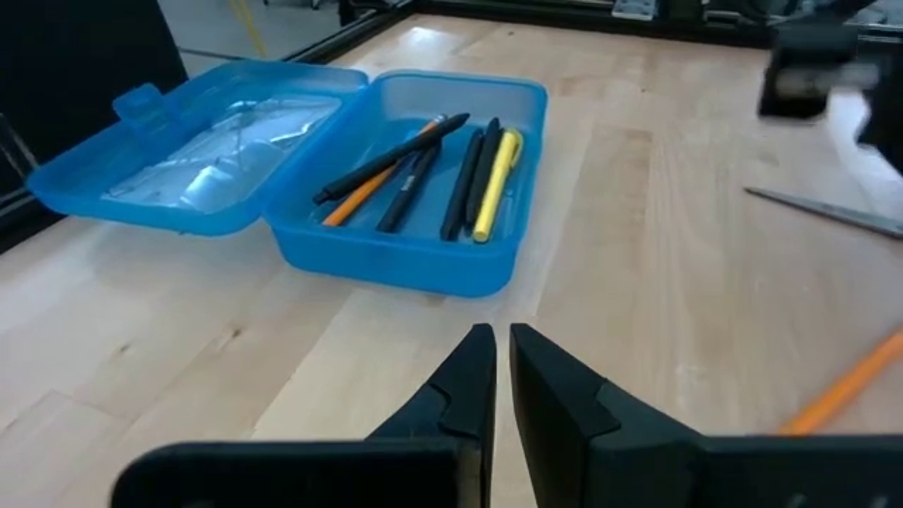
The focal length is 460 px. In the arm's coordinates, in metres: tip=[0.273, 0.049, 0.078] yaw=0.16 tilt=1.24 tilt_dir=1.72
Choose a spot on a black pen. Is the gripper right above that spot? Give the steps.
Black pen: pixel (340, 188)
Spot straight below the gripper: (475, 494)
Error right in the image ≈ -0.079 m
Error up in the image ≈ 0.171 m
Image right, in the arm's axes = (cos(yaw), sin(yaw)) = (cos(0.16), sin(0.16)) = (0.987, 0.159)
Image up, in the arm's axes = (-sin(yaw), cos(yaw)) = (-0.159, 0.987)
Move = error right * image right + error up * image up = -0.079 * (0.987, 0.159) + 0.171 * (-0.159, 0.987) = (-0.105, 0.156) m
Target = tip + move = (0.273, 0.049) + (-0.105, 0.156) = (0.168, 0.205) m
Distance to move = sqrt((-0.105)^2 + 0.156^2) = 0.188 m
Lined up (within 0.02 m)? 0.188 >= 0.02, so no
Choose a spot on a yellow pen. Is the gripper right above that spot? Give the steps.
Yellow pen: pixel (512, 138)
Spot straight below the gripper: (475, 494)
Error right in the image ≈ 0.032 m
Error up in the image ≈ 0.232 m
Image right, in the arm's axes = (cos(yaw), sin(yaw)) = (cos(0.16), sin(0.16)) = (0.987, 0.159)
Image up, in the arm's axes = (-sin(yaw), cos(yaw)) = (-0.159, 0.987)
Move = error right * image right + error up * image up = 0.032 * (0.987, 0.159) + 0.232 * (-0.159, 0.987) = (-0.005, 0.234) m
Target = tip + move = (0.273, 0.049) + (-0.005, 0.234) = (0.268, 0.283) m
Distance to move = sqrt((-0.005)^2 + 0.234^2) = 0.234 m
Lined up (within 0.02 m)? 0.234 >= 0.02, so no
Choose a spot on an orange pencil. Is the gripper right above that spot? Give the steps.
Orange pencil: pixel (861, 376)
Spot straight below the gripper: (475, 494)
Error right in the image ≈ 0.168 m
Error up in the image ≈ 0.048 m
Image right, in the arm's axes = (cos(yaw), sin(yaw)) = (cos(0.16), sin(0.16)) = (0.987, 0.159)
Image up, in the arm's axes = (-sin(yaw), cos(yaw)) = (-0.159, 0.987)
Move = error right * image right + error up * image up = 0.168 * (0.987, 0.159) + 0.048 * (-0.159, 0.987) = (0.158, 0.074) m
Target = tip + move = (0.273, 0.049) + (0.158, 0.074) = (0.431, 0.123) m
Distance to move = sqrt(0.158^2 + 0.074^2) = 0.174 m
Lined up (within 0.02 m)? 0.174 >= 0.02, so no
